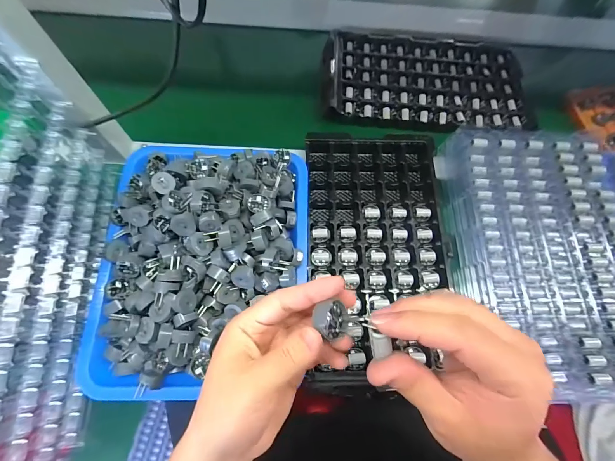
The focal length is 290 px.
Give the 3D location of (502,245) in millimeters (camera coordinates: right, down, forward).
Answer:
(265, 21, 400)

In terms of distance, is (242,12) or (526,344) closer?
(526,344)

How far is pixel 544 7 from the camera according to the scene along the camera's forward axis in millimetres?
1188

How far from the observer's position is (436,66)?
552 mm

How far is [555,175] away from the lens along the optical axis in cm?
42.7

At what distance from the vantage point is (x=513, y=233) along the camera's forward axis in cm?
39.3

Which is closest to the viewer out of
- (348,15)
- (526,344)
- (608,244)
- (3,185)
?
(526,344)

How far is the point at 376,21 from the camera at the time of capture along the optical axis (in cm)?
145.6

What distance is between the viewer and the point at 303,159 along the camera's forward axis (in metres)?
0.441

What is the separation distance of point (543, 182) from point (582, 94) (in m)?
0.231

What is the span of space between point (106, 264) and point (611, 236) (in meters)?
0.667

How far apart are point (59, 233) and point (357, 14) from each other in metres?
1.613

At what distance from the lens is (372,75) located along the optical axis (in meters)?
0.538

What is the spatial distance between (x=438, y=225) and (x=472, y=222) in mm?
43

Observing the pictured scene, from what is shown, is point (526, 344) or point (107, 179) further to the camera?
point (107, 179)

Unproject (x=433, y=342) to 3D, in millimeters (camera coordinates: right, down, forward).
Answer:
(70, 62, 163)

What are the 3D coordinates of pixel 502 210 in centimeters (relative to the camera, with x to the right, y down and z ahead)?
(27.1, -2.8, 40.9)

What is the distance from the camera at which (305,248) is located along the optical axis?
398 mm

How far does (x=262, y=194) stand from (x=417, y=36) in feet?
1.534

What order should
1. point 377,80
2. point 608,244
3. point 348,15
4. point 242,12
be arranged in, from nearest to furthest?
point 608,244
point 377,80
point 242,12
point 348,15

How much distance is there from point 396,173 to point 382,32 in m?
0.308

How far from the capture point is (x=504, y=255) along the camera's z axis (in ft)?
1.290

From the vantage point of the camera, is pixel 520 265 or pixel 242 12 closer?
pixel 520 265
